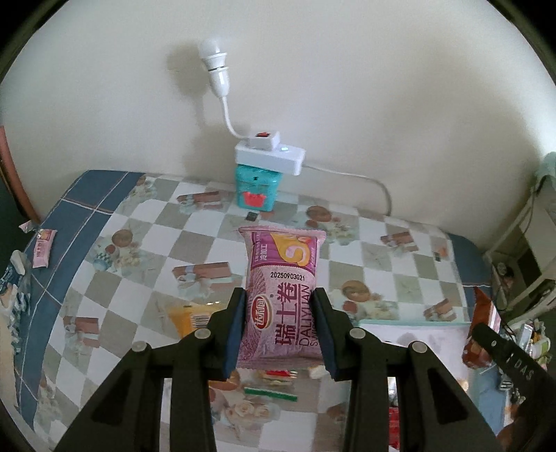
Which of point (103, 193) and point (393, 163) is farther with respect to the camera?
point (103, 193)

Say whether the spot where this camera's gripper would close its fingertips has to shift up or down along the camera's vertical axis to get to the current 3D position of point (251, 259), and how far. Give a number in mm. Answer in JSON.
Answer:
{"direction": "up", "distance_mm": 22}

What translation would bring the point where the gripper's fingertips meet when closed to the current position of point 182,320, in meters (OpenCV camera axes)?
(-0.115, 0.064, 0.098)

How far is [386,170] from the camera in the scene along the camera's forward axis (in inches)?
14.96

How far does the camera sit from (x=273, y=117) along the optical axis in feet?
1.091

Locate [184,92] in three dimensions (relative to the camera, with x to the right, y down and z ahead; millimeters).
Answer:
(-174, -276, 305)

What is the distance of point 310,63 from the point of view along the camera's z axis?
0.251 meters

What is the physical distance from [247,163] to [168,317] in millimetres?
276

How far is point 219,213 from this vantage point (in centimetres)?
39.7

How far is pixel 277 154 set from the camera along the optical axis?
32.7 centimetres

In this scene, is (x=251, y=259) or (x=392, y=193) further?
(x=392, y=193)

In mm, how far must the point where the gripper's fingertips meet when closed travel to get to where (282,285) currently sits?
18

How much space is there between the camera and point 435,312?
1.019 ft

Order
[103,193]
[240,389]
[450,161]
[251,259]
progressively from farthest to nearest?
[103,193] > [450,161] > [240,389] > [251,259]

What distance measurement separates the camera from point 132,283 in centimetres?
28.1

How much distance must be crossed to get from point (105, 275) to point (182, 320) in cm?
19.2

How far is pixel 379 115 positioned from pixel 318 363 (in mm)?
381

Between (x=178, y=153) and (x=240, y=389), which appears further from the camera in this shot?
(x=178, y=153)

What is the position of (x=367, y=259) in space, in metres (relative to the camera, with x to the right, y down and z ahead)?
(0.167, 0.038, 0.372)

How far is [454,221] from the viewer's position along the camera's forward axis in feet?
1.435

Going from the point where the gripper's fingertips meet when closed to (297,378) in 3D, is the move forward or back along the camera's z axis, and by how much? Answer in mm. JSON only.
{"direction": "forward", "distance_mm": 105}

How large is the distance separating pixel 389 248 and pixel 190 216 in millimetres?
403

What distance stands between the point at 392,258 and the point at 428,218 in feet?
0.648

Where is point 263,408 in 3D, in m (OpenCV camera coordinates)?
(-0.017, 0.211, 0.205)

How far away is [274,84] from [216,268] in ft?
1.040

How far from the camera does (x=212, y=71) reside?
240 mm

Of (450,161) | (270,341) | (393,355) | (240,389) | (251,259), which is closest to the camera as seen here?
(393,355)
